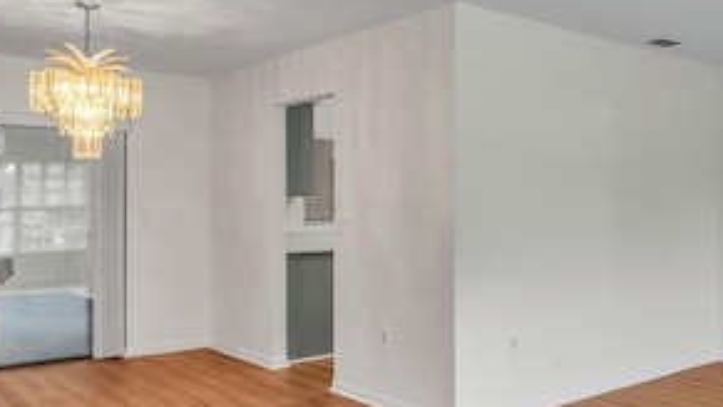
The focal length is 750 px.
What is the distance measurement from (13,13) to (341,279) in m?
2.55

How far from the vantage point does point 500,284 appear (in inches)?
177

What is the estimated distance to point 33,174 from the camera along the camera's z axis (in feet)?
22.1

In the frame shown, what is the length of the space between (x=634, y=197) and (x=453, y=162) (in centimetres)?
180

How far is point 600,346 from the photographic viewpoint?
16.6 feet

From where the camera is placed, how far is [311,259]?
6.50m

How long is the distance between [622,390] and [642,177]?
1585 mm

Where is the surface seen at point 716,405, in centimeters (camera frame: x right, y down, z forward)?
(234, 134, 461)

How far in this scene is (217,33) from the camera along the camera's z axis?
5298mm

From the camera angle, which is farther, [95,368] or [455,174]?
[95,368]

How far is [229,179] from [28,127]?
1.61m

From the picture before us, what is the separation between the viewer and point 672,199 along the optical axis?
5610mm

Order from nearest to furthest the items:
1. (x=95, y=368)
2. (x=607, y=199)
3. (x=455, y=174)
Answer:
1. (x=455, y=174)
2. (x=607, y=199)
3. (x=95, y=368)

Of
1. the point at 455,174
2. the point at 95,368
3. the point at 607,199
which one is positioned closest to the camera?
the point at 455,174

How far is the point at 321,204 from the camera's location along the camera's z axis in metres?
7.00

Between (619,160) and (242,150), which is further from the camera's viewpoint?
(242,150)

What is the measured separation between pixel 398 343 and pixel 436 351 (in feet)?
1.21

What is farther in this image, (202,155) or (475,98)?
(202,155)

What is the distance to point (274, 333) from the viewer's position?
620 centimetres

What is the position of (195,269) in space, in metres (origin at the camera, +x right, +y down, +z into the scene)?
(-1.46, 0.60, 7.14)

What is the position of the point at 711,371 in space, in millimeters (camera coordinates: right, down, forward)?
(2781, 1335, 5568)

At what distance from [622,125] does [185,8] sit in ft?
9.92

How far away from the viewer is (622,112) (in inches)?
207
